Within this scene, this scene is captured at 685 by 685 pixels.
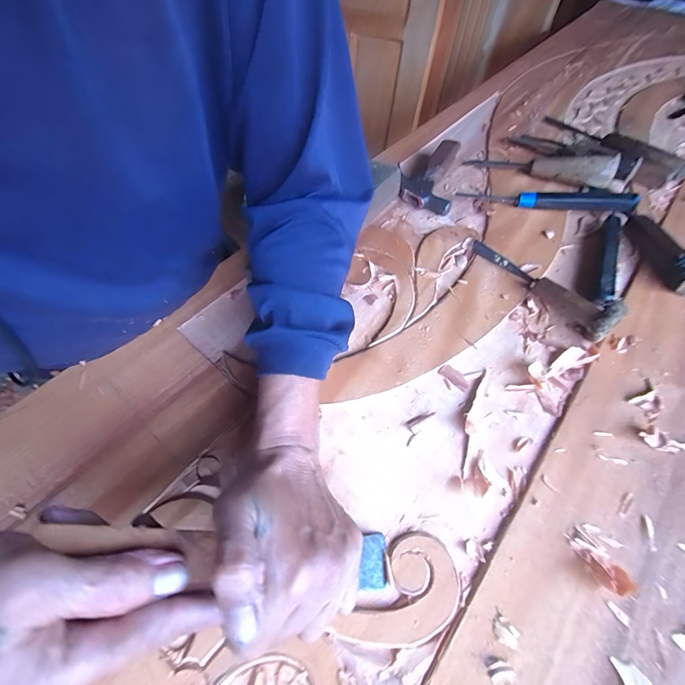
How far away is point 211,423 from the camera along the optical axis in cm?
31.8

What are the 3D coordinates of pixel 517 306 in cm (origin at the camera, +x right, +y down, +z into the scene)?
(19.8, -4.1, 39.1)

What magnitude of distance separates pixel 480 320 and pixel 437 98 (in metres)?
1.333

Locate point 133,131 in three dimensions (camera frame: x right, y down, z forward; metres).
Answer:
(-0.113, -0.114, 0.185)

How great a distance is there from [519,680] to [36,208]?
0.396m

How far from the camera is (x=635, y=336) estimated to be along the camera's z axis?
0.361 meters

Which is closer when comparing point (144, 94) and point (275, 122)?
point (144, 94)

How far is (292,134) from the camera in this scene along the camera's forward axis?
0.795 feet

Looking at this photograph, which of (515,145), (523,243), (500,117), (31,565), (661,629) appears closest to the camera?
(31,565)

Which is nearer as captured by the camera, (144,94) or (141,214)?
(144,94)

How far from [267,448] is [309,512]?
0.178 feet

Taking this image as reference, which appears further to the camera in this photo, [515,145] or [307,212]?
[515,145]

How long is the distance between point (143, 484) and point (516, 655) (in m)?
0.296

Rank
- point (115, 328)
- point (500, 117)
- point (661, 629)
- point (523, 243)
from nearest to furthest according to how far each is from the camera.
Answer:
point (661, 629) → point (115, 328) → point (523, 243) → point (500, 117)

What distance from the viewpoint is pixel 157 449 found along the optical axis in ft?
0.995

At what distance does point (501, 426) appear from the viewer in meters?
0.316

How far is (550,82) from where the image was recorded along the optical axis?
71.1cm

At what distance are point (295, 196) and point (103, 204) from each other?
134 millimetres

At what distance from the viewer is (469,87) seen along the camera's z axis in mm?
1293

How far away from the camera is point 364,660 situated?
22.6 cm

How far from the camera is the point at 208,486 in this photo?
11.30 inches

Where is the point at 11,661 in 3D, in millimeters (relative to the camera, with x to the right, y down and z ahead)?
(-132, 128, 138)

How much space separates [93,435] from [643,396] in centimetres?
50.5
